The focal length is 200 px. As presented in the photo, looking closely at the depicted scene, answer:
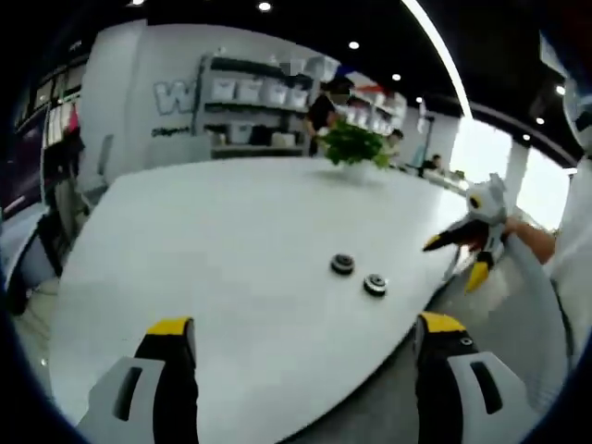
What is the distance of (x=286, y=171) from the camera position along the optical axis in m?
1.154

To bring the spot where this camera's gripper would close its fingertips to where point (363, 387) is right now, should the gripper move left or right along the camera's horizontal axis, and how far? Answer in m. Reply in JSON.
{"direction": "right", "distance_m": 0.071}

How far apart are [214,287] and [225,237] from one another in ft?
0.553

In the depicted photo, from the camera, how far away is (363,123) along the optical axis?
125.47 inches

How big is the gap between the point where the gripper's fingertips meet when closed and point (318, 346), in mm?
146

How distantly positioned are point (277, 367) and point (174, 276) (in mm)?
255

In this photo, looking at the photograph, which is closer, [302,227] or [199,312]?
[199,312]

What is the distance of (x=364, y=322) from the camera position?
0.260 meters

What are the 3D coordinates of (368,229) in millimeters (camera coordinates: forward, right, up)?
(533, 189, -4)

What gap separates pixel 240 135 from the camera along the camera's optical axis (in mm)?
2128

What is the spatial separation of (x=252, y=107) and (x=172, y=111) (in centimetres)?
97.8

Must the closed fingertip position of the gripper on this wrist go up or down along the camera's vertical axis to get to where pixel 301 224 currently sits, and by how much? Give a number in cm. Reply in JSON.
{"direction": "up", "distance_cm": 7.0}

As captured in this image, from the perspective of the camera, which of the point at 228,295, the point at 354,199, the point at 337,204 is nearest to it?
the point at 228,295

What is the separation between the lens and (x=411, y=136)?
406.8 cm

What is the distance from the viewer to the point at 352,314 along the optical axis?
27.6 cm

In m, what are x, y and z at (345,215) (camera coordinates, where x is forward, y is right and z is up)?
(0.616, 0.140, 0.043)

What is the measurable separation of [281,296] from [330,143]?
79.1 cm

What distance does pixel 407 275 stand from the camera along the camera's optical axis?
0.358m

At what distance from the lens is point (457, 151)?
3.417m

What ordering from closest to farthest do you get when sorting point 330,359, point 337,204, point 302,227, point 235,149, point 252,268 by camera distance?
point 330,359 < point 252,268 < point 302,227 < point 337,204 < point 235,149

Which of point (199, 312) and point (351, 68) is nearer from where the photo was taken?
point (199, 312)

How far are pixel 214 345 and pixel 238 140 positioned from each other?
2368mm

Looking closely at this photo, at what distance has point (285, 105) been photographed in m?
2.013

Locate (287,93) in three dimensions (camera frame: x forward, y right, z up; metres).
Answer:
(2.018, -0.174, 1.658)

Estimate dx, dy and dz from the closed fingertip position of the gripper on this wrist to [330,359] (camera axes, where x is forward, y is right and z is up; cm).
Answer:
(9.1, 3.3, -10.6)

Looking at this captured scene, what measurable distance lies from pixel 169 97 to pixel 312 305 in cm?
252.7

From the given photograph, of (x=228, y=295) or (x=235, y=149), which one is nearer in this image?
(x=228, y=295)
